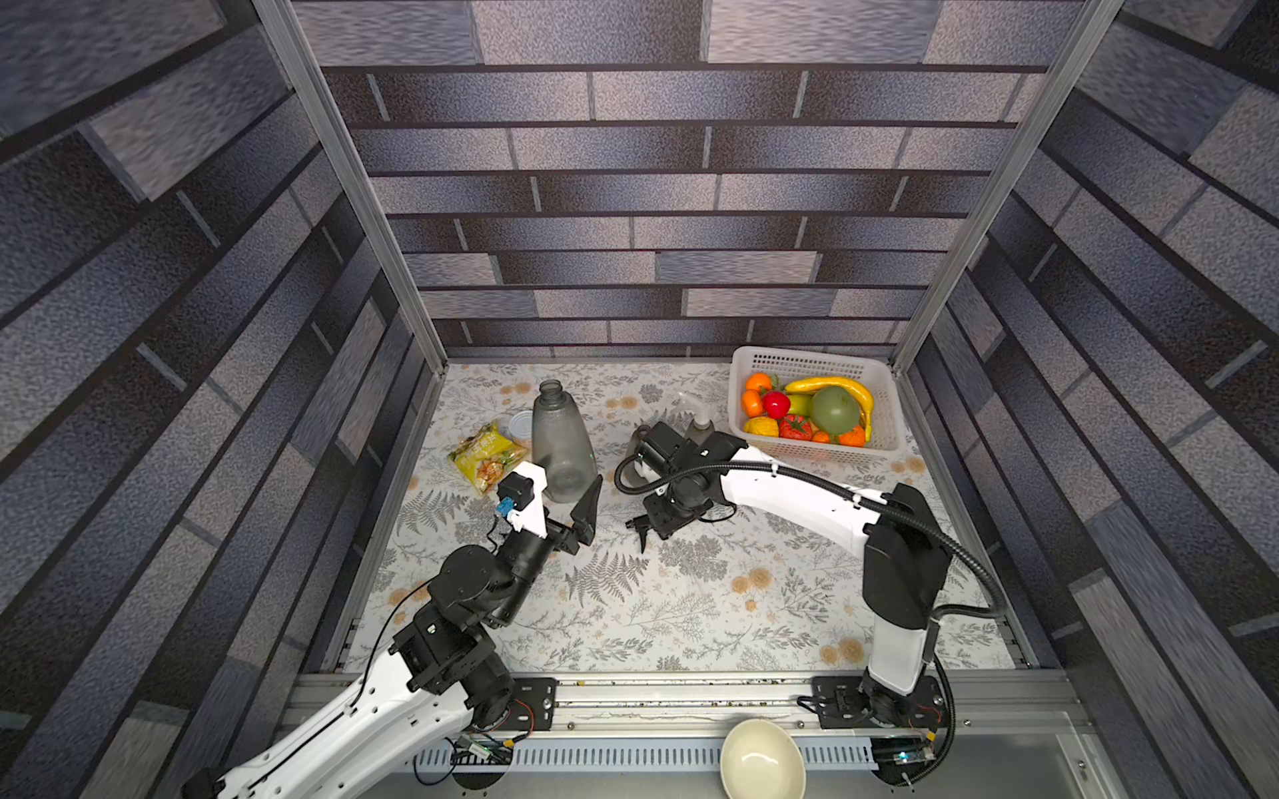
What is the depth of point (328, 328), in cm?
84.2
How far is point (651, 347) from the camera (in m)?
1.25
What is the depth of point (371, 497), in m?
0.99
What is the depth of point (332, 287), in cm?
85.6
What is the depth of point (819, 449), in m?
0.98
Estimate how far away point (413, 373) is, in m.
1.17
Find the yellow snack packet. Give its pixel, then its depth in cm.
(483, 457), 100.5 cm
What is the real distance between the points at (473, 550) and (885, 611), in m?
0.45
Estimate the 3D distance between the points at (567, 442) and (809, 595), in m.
0.57
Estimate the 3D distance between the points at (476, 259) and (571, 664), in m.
0.82
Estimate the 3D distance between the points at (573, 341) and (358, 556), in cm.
66.4
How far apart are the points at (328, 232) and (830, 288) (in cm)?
101.8
